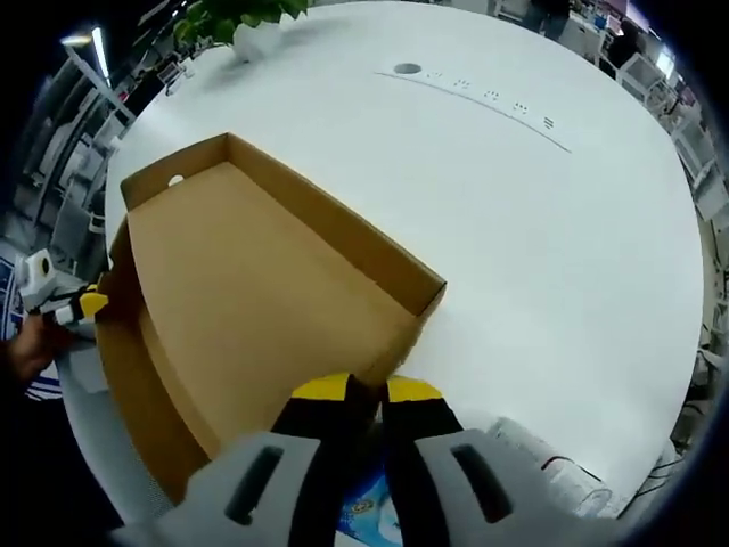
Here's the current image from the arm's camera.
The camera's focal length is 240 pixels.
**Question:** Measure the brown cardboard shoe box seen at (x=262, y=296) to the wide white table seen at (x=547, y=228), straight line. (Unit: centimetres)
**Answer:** It's about 23.9 cm.

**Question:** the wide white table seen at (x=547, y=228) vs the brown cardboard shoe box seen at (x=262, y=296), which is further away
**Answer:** The farther one is the wide white table.

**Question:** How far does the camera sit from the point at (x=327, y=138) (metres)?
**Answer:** About 0.240 m from the camera.

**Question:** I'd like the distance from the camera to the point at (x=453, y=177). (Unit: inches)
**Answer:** Roughly 7.8 in.

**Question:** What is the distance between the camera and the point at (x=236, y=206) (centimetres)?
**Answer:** Maybe 18.5 cm.

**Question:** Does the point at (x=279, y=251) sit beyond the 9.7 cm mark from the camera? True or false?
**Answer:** True.

